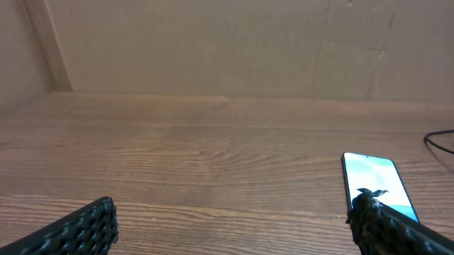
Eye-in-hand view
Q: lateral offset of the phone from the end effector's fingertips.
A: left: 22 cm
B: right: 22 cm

B

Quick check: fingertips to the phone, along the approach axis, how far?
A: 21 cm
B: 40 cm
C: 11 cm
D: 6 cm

A

